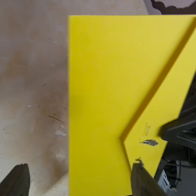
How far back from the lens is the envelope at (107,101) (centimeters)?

14.7 cm.

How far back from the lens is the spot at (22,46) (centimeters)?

25.4 cm.

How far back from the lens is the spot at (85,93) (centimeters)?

13.6 cm.

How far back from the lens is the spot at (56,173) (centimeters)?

27.1 cm.

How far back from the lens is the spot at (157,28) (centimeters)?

12.3 cm.

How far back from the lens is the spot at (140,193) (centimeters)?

8.8 cm.

